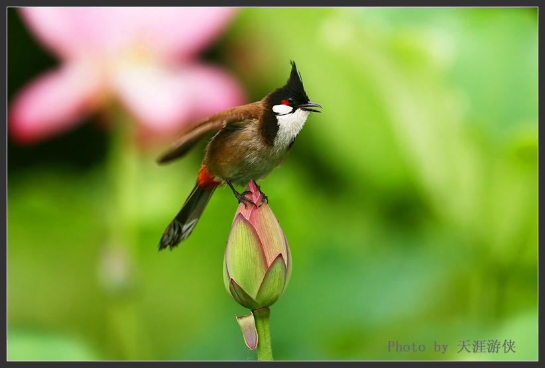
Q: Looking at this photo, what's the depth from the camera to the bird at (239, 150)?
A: 29.0 in
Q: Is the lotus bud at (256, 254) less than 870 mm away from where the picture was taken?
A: Yes
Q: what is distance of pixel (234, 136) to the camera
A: 29.3 in
